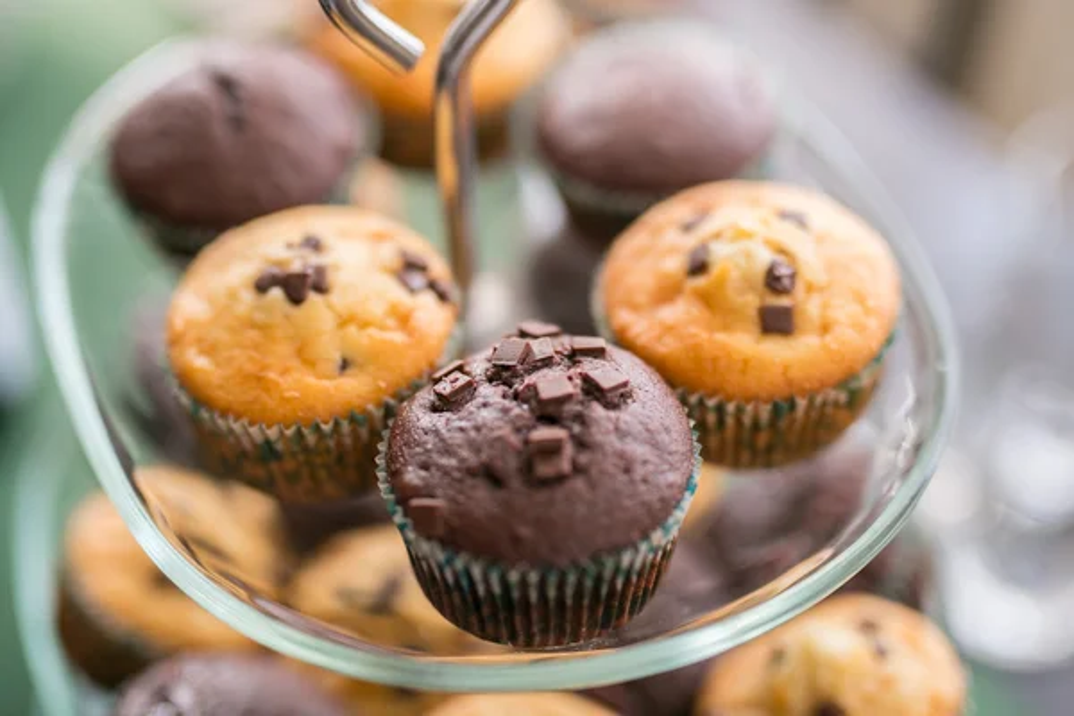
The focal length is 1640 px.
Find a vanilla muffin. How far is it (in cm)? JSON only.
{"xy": [756, 314], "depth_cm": 37.9}
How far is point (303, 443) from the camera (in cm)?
38.5
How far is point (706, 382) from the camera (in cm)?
38.1
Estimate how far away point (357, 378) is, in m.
0.38
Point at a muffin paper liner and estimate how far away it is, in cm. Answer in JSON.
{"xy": [541, 588], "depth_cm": 33.5}
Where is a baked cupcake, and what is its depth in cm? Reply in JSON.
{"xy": [541, 487], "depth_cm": 33.0}
